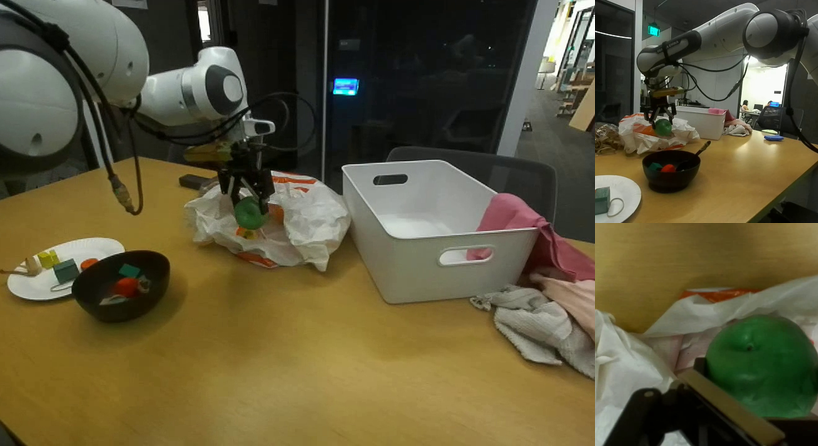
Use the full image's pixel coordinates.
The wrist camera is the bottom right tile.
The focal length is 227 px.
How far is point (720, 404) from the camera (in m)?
0.094
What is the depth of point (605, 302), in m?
0.287
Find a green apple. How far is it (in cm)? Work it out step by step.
Location: (762, 346)
Edge pixels: (723, 329), (816, 399)
Size in pixels = sqrt((816 - 723)**2 + (399 - 329)**2) = 116 px
Physical size ~ 7.4 cm
Distance from the camera = focal length * physical size / size in pixels = 227 * 7.4 / 116 = 14.5 cm
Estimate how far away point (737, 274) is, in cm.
24.6
